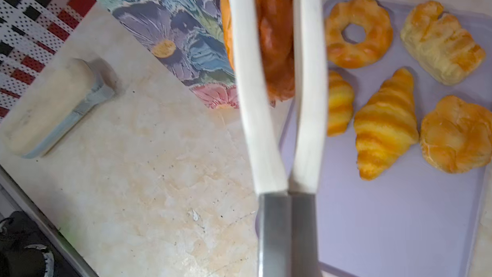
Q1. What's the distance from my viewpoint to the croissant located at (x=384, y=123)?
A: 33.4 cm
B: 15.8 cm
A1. A: 33.4 cm

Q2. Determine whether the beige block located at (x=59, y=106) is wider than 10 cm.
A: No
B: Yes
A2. A: No

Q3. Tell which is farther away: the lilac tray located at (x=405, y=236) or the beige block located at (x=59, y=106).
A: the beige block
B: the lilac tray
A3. A: the beige block

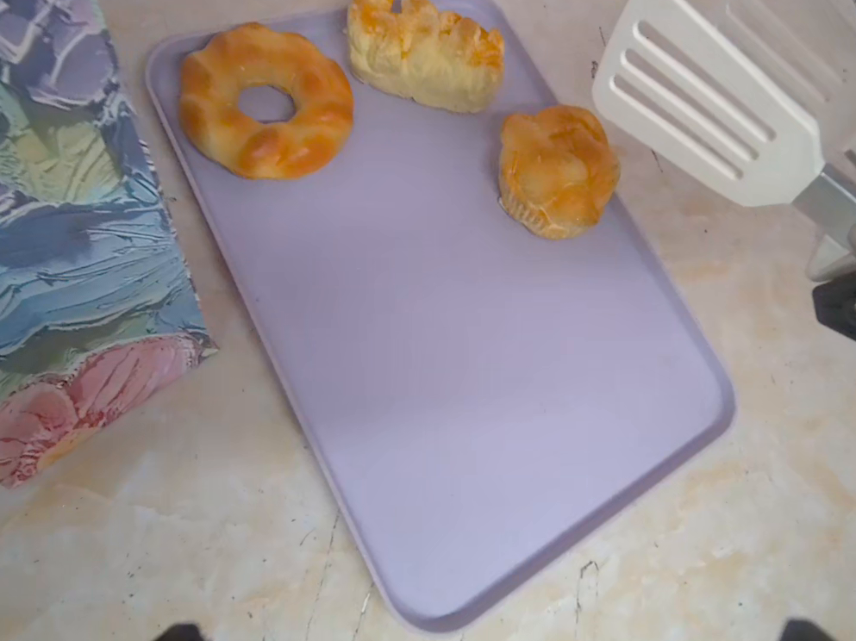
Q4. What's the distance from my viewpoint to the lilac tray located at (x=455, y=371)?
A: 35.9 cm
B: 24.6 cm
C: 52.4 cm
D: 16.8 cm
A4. A: 35.9 cm

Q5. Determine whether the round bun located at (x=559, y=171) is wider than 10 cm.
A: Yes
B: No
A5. B: No

